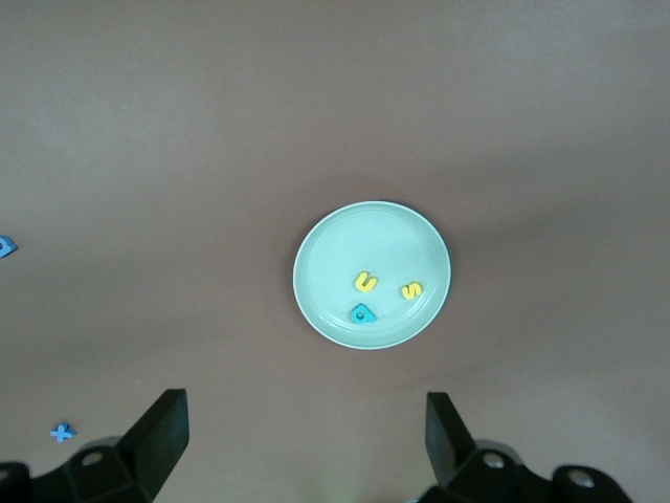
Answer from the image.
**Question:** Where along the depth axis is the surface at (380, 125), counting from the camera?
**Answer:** 477 mm

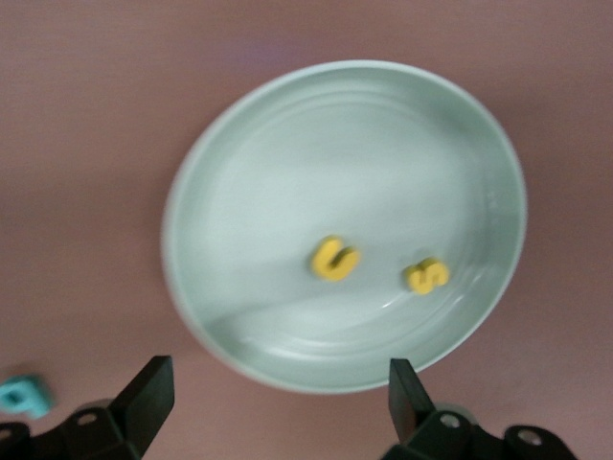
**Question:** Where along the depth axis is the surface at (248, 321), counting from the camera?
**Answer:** 235 mm

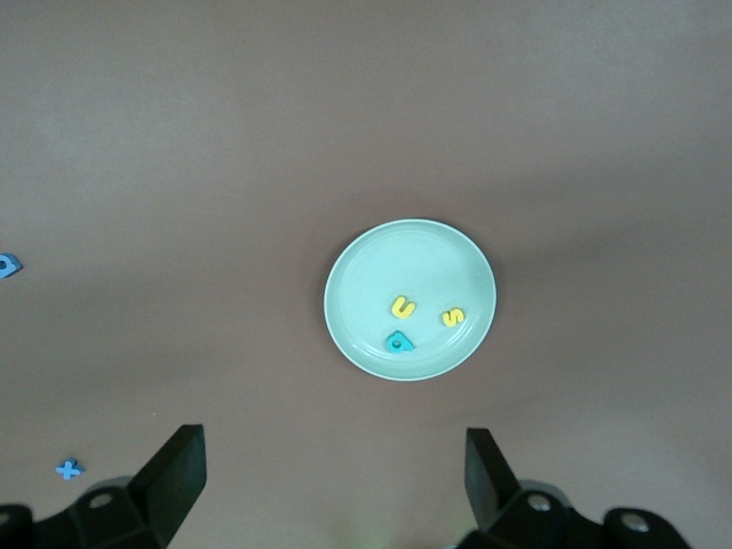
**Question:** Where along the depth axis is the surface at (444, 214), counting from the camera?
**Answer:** 503 mm

